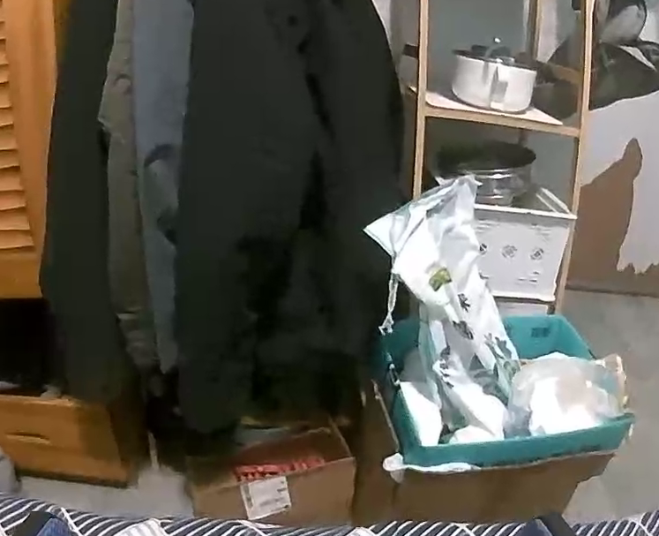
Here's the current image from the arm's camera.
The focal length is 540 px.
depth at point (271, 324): 76.6 centimeters
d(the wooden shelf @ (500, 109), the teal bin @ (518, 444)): 54.3 centimeters
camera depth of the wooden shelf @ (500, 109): 86.3 centimeters
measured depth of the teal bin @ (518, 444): 64.7 centimeters
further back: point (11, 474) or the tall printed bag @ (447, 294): Point (11, 474)
